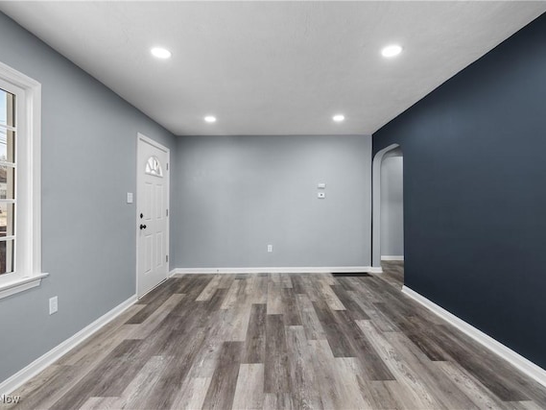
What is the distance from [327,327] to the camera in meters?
2.41

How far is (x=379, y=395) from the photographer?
156 centimetres

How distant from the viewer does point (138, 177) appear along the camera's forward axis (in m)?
3.18

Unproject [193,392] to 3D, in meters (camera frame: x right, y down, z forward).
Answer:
(-0.50, 1.18, 1.59)

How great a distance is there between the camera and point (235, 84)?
2.52m

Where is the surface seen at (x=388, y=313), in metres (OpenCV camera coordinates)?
(1.25, 1.18, 2.73)

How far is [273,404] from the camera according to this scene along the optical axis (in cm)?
148

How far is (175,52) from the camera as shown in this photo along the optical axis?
1976 millimetres

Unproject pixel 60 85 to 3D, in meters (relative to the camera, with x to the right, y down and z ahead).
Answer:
(-1.69, -0.95, 2.01)

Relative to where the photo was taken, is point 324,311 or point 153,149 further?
point 153,149

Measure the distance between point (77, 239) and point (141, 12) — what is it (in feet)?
6.00

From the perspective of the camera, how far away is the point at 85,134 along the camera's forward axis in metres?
2.27

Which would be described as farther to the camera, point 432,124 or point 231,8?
point 432,124

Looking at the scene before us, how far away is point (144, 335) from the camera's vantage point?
7.49 ft

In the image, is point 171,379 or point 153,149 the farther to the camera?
point 153,149

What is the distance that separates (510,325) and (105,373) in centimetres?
297

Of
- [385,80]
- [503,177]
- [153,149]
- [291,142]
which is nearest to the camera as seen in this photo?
[503,177]

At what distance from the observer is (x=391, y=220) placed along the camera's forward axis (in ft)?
17.9

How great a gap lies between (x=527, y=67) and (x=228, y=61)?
219 centimetres

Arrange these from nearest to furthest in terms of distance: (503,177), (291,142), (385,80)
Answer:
1. (503,177)
2. (385,80)
3. (291,142)

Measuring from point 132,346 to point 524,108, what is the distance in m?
3.52

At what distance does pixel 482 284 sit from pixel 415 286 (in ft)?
3.43

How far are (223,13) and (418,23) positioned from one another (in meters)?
1.29
